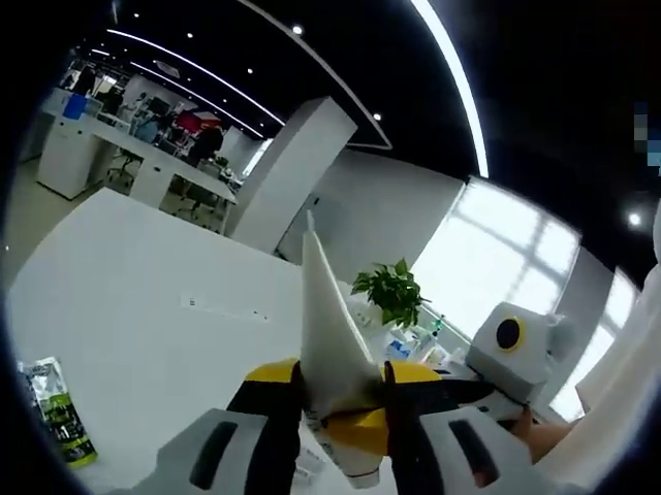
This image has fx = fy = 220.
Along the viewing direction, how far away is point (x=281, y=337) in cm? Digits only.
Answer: 56
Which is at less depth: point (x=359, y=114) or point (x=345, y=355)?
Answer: point (x=345, y=355)
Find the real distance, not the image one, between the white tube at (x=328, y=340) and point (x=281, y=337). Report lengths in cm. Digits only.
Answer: 53
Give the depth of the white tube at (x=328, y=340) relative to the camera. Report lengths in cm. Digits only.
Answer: 8
